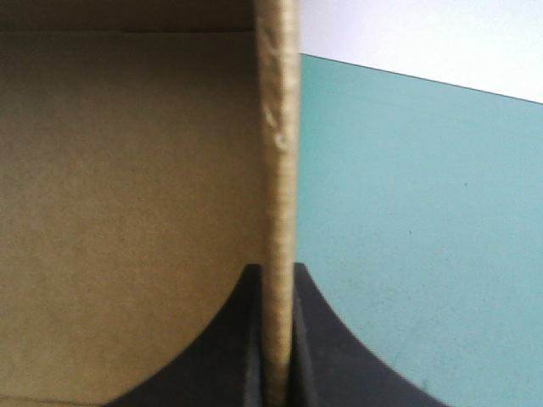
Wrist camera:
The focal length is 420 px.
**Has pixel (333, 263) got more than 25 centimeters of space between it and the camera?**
Yes

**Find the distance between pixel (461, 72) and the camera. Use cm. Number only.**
53.6

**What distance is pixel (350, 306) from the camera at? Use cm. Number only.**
41.4

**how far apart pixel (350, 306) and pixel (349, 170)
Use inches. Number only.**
6.0

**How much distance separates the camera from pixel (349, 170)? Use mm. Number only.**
484

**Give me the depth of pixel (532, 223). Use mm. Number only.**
441

